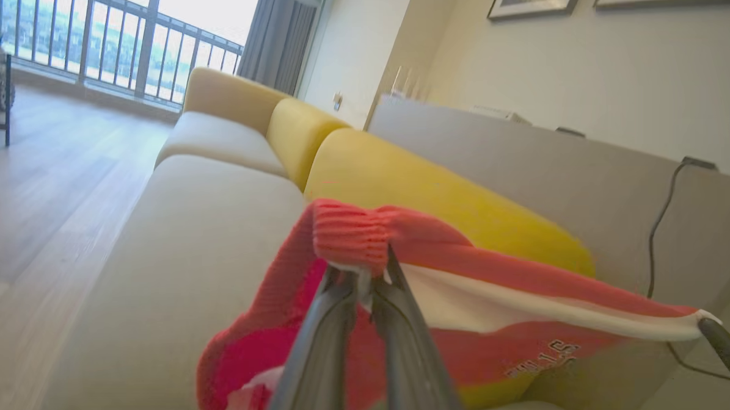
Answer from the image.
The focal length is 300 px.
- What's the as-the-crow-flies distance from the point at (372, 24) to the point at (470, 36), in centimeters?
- 61.5 centimeters
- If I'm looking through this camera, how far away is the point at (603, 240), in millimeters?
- 646 millimeters
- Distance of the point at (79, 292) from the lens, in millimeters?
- 801 millimeters
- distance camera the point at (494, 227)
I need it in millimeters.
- 574 millimeters
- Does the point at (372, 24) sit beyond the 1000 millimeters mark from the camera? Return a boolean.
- True
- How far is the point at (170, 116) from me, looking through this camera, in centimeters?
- 252.0 centimeters
